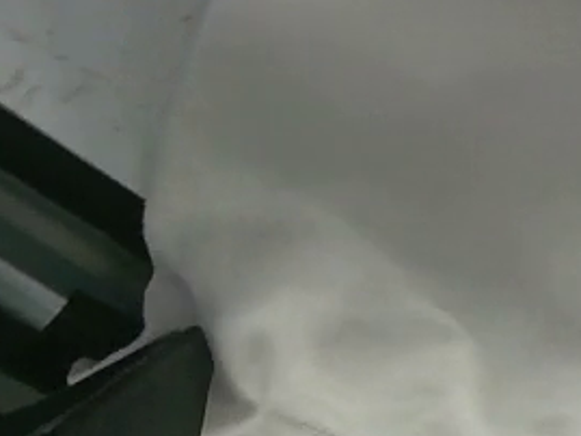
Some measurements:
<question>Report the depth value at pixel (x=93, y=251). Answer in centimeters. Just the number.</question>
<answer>15.3</answer>
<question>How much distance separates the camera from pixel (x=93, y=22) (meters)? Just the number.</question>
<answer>0.125</answer>
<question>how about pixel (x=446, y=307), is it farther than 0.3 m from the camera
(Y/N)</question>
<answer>N</answer>
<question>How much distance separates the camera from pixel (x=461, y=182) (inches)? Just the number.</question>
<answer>5.0</answer>
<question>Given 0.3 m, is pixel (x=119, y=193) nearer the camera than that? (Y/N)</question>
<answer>Y</answer>
